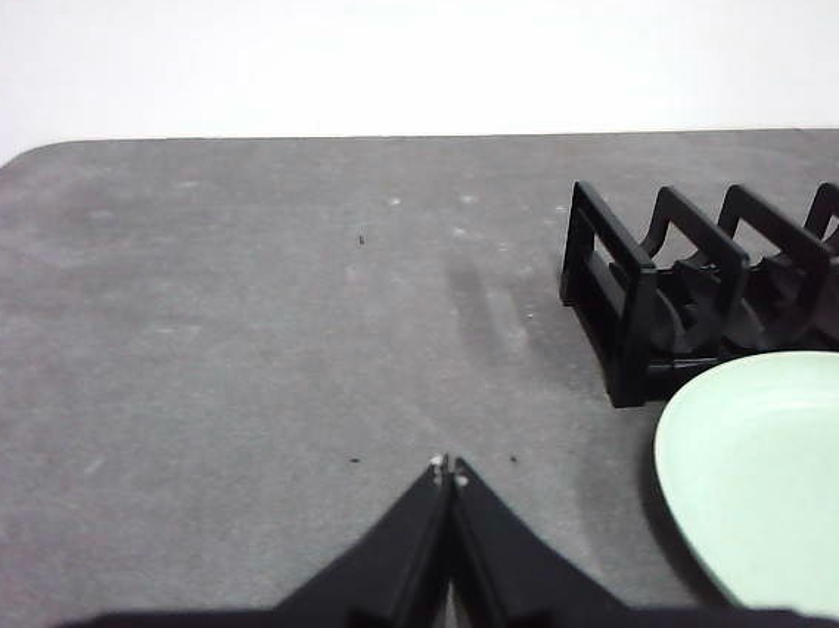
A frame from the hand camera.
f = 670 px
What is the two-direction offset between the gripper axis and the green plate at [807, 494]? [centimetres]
It's 15.7cm right and 9.5cm down.

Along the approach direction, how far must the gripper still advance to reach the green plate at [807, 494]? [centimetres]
15.1cm more.

